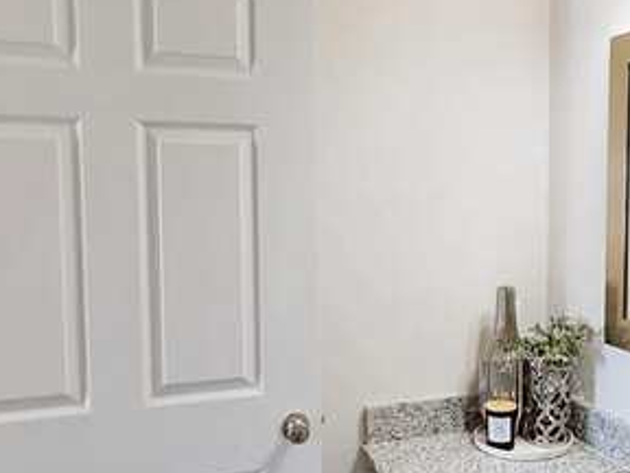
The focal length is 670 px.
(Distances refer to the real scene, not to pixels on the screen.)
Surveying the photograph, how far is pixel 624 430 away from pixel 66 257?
121 cm

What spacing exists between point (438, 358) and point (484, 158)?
0.52 metres

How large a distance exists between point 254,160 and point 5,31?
48cm

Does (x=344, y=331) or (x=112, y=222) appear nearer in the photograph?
(x=112, y=222)

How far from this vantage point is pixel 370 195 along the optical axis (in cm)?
160

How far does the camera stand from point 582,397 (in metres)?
1.59

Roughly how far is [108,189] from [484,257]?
0.91 m

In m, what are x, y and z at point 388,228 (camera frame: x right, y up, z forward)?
(0.18, 0.02, 1.62)

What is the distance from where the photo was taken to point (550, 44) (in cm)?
168

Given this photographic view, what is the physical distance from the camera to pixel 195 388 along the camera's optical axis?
138cm

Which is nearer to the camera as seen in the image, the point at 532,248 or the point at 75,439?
the point at 75,439

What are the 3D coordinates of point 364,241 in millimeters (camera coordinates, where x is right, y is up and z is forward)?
(123, -13, 1606)

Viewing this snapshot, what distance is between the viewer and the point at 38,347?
4.23ft

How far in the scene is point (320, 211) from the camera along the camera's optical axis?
157cm

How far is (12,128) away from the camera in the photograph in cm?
126

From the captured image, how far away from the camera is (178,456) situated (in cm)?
137

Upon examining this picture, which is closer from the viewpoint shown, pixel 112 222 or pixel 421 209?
pixel 112 222

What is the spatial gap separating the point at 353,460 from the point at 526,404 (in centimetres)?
44

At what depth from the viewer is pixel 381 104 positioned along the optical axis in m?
1.59

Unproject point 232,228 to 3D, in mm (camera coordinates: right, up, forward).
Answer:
(-158, 16, 1375)

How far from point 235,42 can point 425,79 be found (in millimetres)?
495
